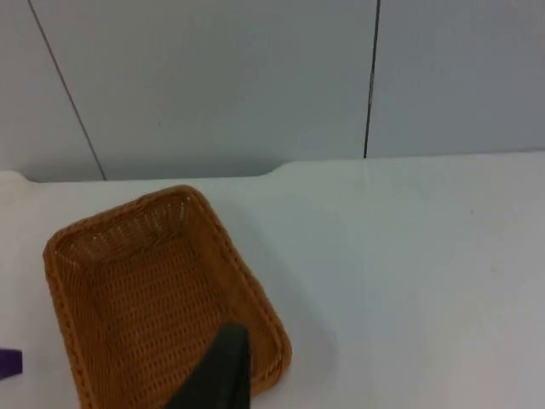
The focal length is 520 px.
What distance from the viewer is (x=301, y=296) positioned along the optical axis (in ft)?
2.019

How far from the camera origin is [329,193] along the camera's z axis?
2.390ft

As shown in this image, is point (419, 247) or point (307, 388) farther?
point (419, 247)

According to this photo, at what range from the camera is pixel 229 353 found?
0.098 meters

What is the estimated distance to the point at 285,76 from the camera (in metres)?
0.664

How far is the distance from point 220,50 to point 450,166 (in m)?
0.361

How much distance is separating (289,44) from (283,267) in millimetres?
271

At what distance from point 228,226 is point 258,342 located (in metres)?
0.202

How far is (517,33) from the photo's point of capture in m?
0.607

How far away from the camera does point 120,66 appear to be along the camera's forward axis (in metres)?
0.662

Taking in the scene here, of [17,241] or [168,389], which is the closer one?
[168,389]

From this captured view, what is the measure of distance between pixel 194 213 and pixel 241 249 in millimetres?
76

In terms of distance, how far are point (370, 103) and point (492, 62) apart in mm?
152

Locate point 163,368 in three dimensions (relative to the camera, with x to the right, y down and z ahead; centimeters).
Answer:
(-11.6, 15.9, 55.6)

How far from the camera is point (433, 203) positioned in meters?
0.702

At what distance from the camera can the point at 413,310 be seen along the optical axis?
592 millimetres

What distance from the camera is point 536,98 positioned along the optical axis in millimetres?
679

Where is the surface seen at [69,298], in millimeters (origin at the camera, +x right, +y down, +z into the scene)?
(-218, 86, 565)

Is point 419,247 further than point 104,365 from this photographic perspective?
Yes

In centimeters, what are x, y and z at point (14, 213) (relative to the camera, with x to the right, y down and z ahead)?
(-36.6, -0.9, 74.5)

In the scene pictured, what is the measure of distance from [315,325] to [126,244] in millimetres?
259
